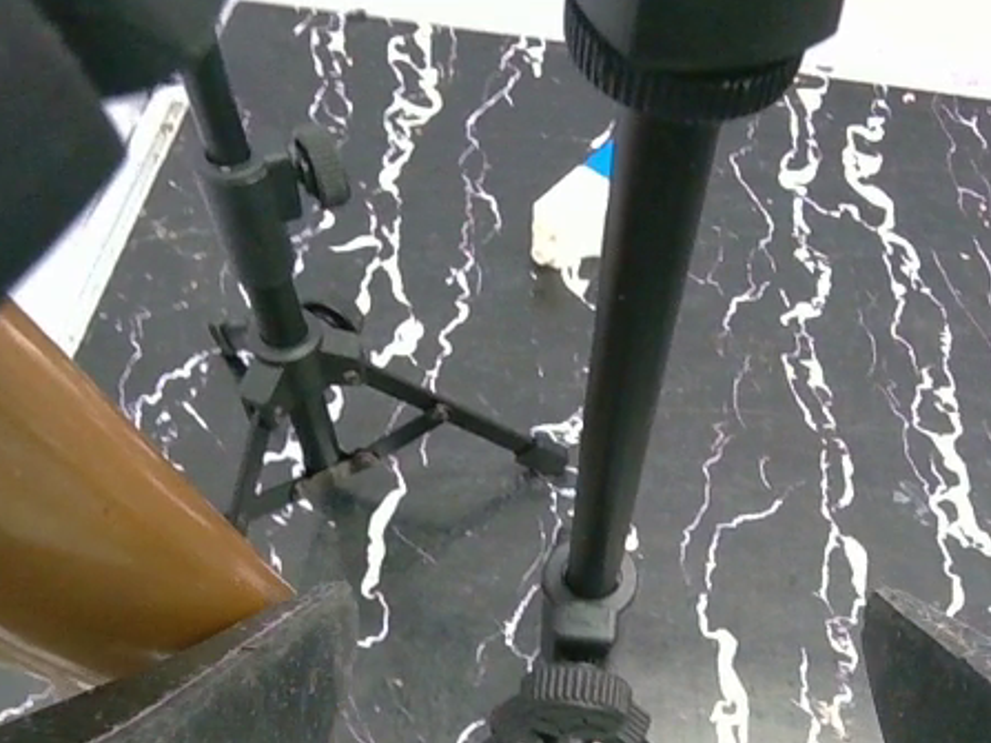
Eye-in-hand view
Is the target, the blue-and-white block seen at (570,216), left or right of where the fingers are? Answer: left
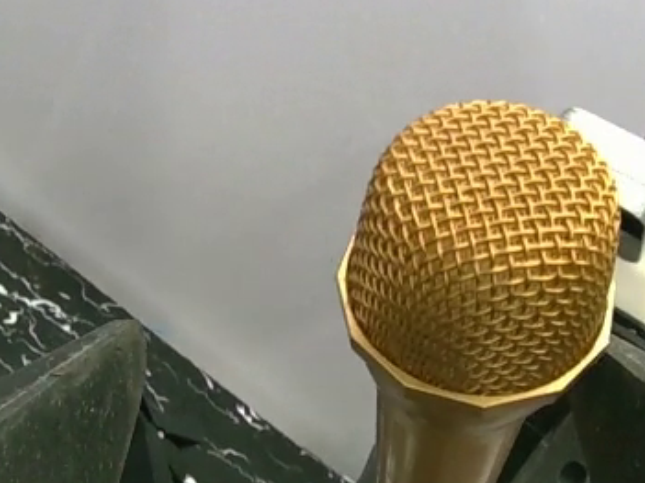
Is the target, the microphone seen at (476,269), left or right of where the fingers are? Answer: right
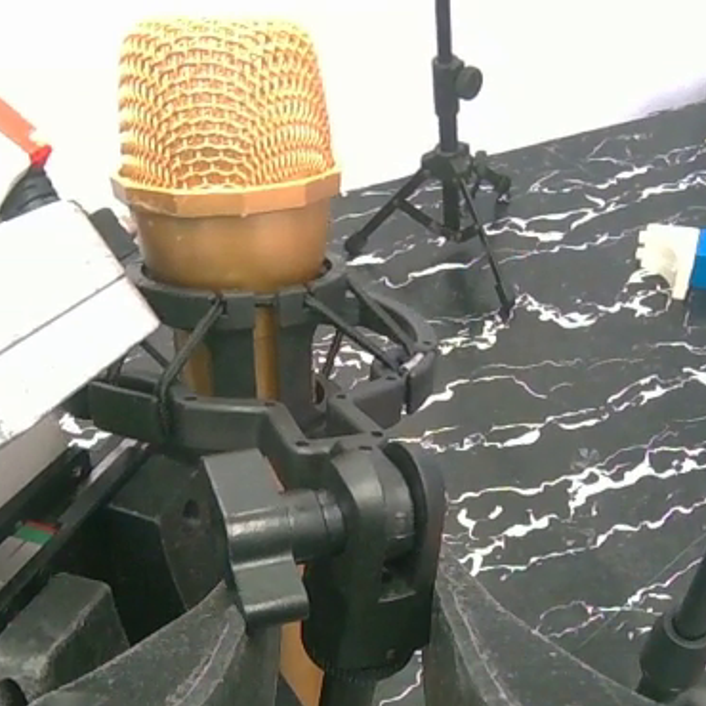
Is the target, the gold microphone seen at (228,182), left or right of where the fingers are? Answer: left
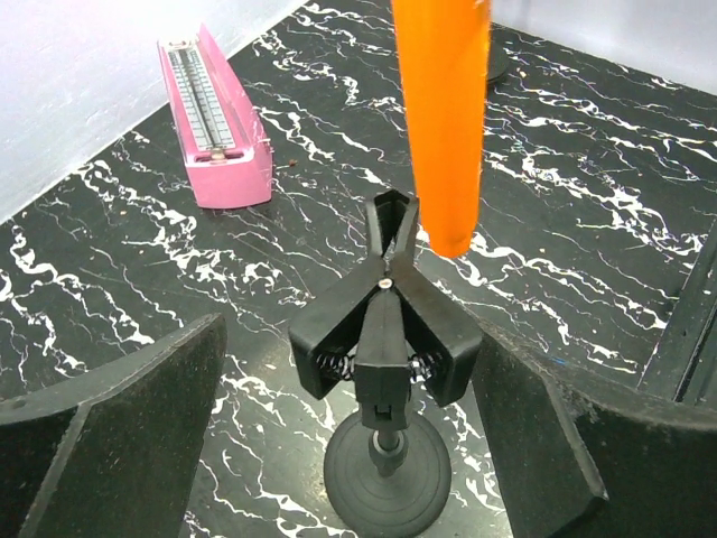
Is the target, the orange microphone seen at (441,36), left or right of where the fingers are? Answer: right
